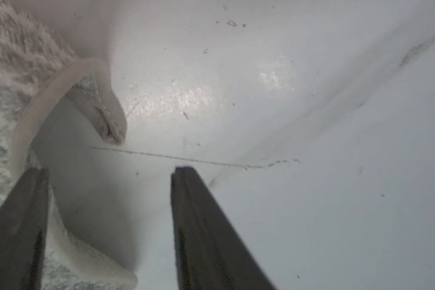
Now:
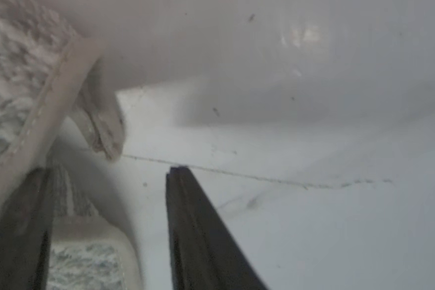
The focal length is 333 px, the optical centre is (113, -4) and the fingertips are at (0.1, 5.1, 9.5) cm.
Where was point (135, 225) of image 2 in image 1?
[128, 207]
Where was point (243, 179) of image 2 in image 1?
[205, 164]
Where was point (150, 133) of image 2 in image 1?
[141, 133]
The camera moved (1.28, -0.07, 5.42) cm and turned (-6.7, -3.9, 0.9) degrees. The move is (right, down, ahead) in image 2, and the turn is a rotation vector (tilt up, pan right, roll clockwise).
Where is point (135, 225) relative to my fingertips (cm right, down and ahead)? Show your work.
In image 1: (128, 207)
Lens distortion: small
Corrected for the turn = (128, 207) rotated by (6.7, 3.9, -0.9) degrees = (152, 157)
Shift in y = 157 - 225 = -68 px
Pixels from centre = 157 - (-4) = 161 px
Depth = (focal length × move down - pixels from centre × move ahead) / shift = (333 × (-0.07) - 161 × 5.42) / (-68) = (-23.31 - 872.62) / (-68) = -895.93 / (-68) = 13.2 cm
Right of the camera ≈ 0.9 cm
Down from the camera ≈ 8.5 cm
Offset = (right, down, depth) - fingertips = (0.9, 8.5, 13.2) - (0.1, 5.1, 9.5) = (0.8, 3.4, 3.7) cm
Between the fingers? no
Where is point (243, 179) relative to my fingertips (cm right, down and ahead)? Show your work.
In image 1: (205, 164)
Lens distortion: small
Corrected for the turn = (205, 164) rotated by (6.7, 3.9, -0.9) degrees = (227, 119)
Shift in y = 119 - 179 = -60 px
Pixels from centre = 119 - (-4) = 123 px
Depth = (focal length × move down - pixels from centre × move ahead) / shift = (333 × (-0.07) - 123 × 5.42) / (-60) = (-23.31 - 666.66) / (-60) = -689.97 / (-60) = 11.5 cm
Right of the camera ≈ 4.5 cm
Down from the camera ≈ 5.9 cm
Offset = (right, down, depth) - fingertips = (4.5, 5.9, 11.5) - (0.1, 5.1, 9.5) = (4.4, 0.8, 2.0) cm
Between the fingers? maybe
